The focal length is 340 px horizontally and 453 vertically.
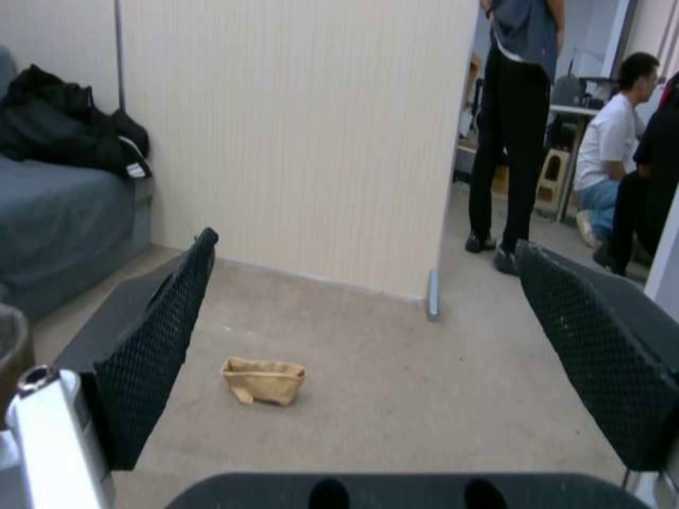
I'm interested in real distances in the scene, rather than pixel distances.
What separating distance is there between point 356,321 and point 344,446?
1.587ft

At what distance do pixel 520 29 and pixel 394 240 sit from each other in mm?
1063

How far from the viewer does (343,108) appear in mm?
1306

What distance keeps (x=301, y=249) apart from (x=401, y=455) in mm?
813

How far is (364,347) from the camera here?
3.672 ft

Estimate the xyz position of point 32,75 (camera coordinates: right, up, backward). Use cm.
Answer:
(-112.6, 49.3, -125.0)

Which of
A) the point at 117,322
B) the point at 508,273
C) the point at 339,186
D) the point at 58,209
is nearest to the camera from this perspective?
the point at 117,322

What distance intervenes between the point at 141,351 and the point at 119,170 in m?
1.377

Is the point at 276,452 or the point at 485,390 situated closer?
the point at 276,452

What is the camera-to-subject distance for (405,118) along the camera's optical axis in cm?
129.5

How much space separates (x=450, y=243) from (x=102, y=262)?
179.1 centimetres

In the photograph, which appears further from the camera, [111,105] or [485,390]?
[111,105]

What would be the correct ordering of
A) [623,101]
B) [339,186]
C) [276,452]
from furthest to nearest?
[623,101] → [339,186] → [276,452]

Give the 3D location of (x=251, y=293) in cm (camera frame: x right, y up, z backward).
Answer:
(-33.6, -10.7, -129.8)

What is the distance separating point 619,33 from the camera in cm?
491.6

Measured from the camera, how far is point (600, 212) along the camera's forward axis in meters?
2.390

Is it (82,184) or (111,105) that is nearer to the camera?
(82,184)

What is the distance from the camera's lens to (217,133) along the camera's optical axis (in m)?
1.370

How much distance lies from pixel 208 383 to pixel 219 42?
0.939m

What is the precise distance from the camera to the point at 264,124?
52.92 inches

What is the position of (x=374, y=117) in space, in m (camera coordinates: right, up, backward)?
(0.124, 0.388, -1.303)

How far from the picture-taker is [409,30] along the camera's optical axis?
1.223m

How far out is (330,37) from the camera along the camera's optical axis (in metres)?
1.250
